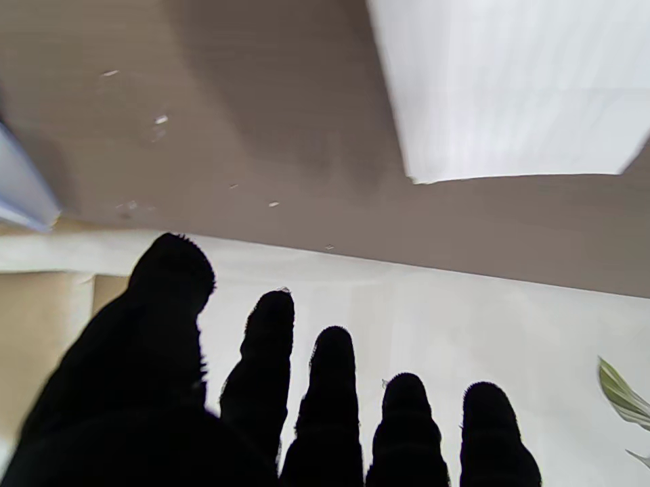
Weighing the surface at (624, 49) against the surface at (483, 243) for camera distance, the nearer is the surface at (624, 49).
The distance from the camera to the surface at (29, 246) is 0.503 m.
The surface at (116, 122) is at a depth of 0.226 m.
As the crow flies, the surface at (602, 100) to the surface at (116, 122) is 0.250 m.
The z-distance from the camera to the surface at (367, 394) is 0.394 m.
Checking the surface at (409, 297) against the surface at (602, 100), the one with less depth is the surface at (602, 100).
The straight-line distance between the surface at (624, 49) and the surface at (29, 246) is 0.634 m.
